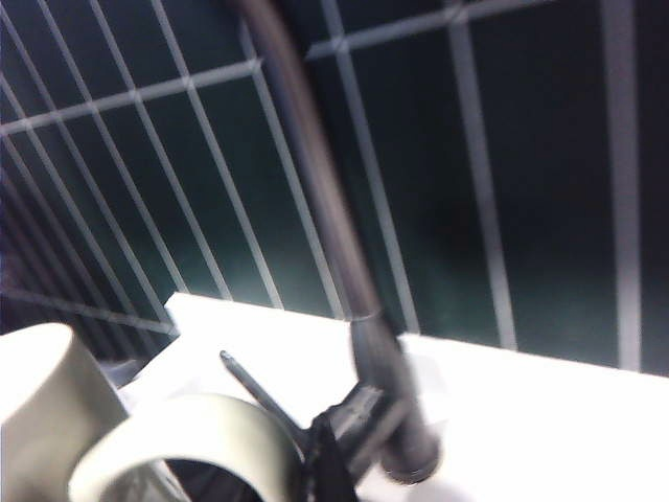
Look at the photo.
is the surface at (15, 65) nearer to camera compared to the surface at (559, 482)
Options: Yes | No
No
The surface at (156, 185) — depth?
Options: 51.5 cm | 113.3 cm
51.5 cm
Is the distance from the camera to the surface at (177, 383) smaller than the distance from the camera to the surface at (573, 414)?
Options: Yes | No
No
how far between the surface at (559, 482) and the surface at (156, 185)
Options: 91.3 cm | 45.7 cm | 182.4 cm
45.7 cm
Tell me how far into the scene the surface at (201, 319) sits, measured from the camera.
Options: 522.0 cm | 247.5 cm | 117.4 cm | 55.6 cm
55.6 cm
